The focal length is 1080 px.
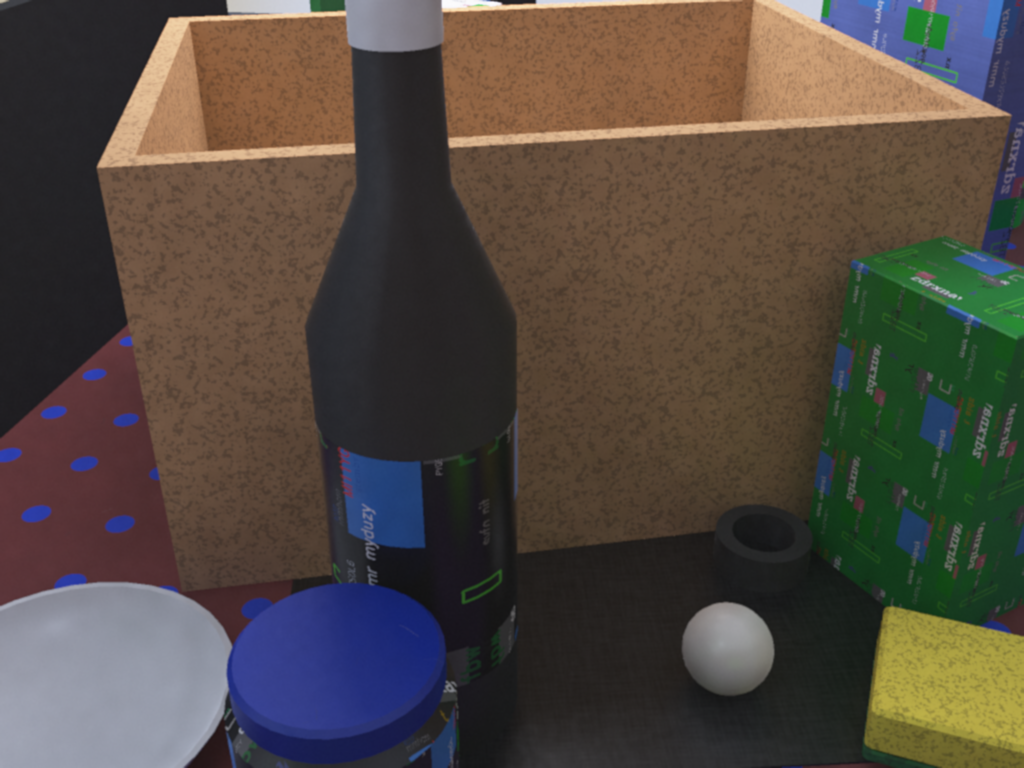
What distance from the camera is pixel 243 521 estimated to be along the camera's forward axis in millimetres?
527

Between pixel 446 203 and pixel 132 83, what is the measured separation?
0.88 meters

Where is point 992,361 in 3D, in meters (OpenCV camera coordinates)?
(0.194, -0.009, 0.437)

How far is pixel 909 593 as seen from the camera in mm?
512

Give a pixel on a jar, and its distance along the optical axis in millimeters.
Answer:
(342,684), 349 millimeters

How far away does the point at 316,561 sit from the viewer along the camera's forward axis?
0.55 m

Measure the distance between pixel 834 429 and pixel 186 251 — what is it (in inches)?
12.38

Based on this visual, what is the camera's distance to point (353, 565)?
16.04 inches

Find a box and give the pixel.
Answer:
[927, 433]

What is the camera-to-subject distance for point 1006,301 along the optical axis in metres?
0.45

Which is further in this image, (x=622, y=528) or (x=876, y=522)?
(x=622, y=528)

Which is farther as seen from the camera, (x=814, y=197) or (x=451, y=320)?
(x=814, y=197)

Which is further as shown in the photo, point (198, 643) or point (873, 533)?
point (873, 533)

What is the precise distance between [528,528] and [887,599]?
0.18 meters

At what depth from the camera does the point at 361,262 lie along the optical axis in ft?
1.17

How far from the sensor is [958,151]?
496 millimetres

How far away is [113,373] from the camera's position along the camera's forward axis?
0.74m

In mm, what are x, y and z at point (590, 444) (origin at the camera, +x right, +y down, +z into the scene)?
(39, 30, 541)

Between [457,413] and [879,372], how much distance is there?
225 mm
